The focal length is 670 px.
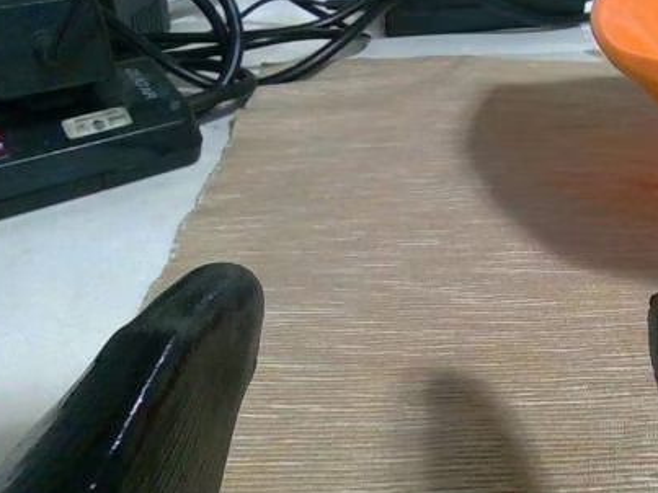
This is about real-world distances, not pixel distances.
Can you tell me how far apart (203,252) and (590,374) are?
0.410 feet

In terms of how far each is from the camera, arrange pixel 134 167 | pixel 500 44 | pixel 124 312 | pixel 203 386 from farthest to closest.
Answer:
pixel 500 44, pixel 134 167, pixel 124 312, pixel 203 386

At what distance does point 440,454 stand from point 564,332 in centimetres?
5.1

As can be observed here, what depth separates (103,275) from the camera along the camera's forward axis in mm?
215

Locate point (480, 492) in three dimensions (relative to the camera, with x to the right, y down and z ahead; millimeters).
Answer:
(30, 49, 128)

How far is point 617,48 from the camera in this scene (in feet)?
0.585

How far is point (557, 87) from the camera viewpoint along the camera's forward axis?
31.3 centimetres

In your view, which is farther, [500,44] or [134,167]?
[500,44]

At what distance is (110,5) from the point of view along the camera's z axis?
1.257ft

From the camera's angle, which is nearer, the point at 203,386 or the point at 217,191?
the point at 203,386

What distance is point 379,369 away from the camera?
0.529 feet

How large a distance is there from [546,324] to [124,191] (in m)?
0.171

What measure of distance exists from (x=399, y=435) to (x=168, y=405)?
8.4 centimetres

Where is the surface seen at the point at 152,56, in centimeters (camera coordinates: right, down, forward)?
(-8.7, -9.4, 33.9)

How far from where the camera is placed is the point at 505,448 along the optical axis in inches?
5.37

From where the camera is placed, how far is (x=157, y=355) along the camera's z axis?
73 mm

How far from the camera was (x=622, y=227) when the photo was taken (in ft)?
0.665

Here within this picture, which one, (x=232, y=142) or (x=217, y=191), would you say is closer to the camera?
(x=217, y=191)

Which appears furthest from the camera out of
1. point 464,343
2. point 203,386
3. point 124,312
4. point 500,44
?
point 500,44

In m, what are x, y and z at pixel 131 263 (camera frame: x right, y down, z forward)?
(-0.063, 0.006, 0.219)

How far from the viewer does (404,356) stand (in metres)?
0.164

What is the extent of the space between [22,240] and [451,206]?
149 mm

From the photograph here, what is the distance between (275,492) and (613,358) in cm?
8.6
